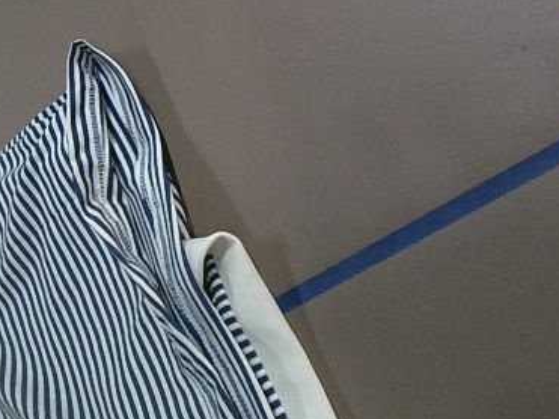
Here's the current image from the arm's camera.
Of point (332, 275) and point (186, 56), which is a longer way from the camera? point (186, 56)
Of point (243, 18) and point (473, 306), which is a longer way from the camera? point (243, 18)
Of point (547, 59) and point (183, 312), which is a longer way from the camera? point (183, 312)
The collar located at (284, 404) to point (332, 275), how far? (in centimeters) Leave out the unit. 6.5
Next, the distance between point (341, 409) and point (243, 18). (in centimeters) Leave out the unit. 22.3
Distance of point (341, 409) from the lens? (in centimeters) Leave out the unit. 33.4
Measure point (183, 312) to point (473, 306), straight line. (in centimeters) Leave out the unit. 14.8
